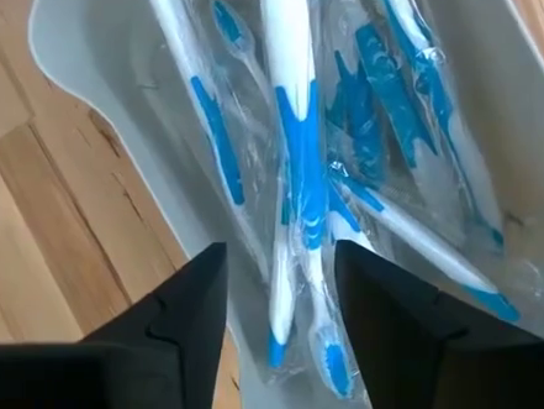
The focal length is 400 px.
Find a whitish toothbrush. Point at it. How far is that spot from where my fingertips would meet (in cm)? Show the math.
Where the fingertips would meet: pixel (288, 254), depth ≈ 10.9 cm
Whitish toothbrush: pixel (405, 225), depth ≈ 15.5 cm
Forward = object depth − fingertip depth = 15.5 − 10.9 = 4.6 cm
Right of the fingertips ≈ 5.0 cm
Down from the fingertips ≈ -0.3 cm
Total distance = √(forward² + right² + down²) = √(4.6² + 5.0² + (-0.3)²) = 6.8 cm
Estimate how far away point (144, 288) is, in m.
0.241
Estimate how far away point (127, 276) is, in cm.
24.2
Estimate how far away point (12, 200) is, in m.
0.253
